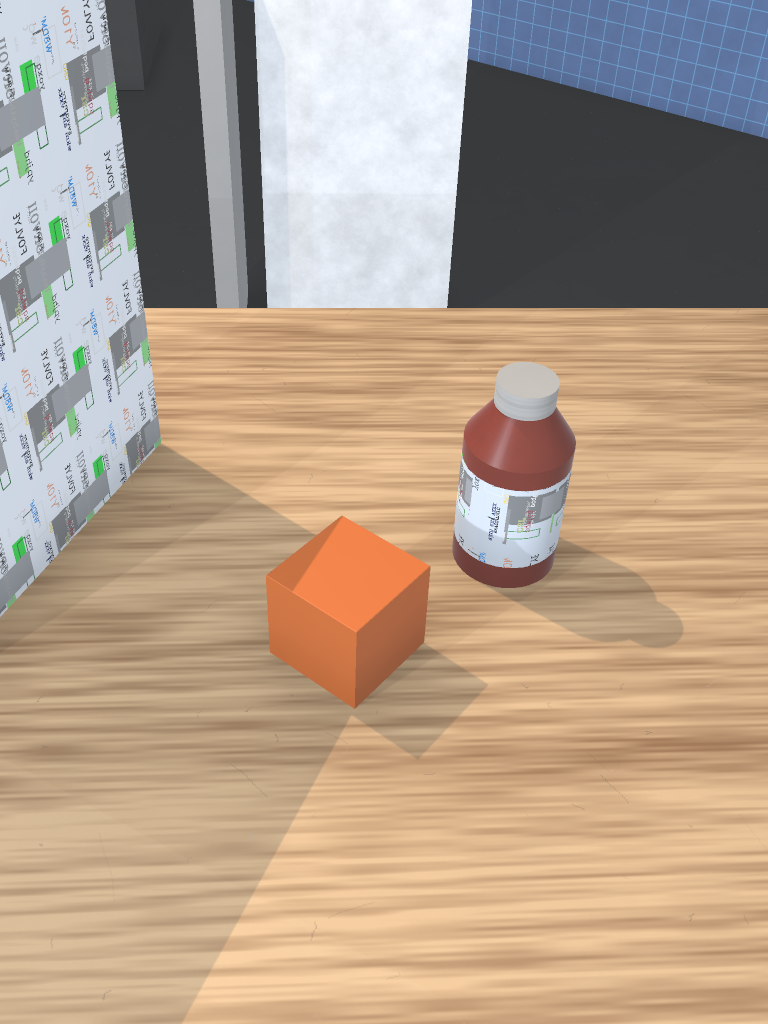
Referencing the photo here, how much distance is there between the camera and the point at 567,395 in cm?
71.5

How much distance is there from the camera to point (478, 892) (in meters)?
0.456

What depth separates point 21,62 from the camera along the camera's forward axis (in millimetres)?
458

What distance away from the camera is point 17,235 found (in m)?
0.486

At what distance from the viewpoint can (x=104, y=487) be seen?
617 mm

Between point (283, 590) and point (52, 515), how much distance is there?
146 mm

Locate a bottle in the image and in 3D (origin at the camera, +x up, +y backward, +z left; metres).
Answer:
[513,480], at (0.015, -0.536, -0.062)

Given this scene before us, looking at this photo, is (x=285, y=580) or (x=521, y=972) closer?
(x=521, y=972)

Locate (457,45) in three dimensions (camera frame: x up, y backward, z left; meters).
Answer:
(0.801, -1.919, -0.126)

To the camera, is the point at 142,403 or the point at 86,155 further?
the point at 142,403

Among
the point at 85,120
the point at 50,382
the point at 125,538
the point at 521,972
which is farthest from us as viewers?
the point at 125,538

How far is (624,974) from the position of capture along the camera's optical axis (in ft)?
1.420

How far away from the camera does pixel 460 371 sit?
73.0cm

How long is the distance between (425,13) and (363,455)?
1.462 meters

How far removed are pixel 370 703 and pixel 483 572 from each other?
10.0 centimetres

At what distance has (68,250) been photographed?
524 mm

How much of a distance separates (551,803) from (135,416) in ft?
1.022

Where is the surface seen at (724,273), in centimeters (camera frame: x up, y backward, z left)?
(53.3, -249.6, -76.0)
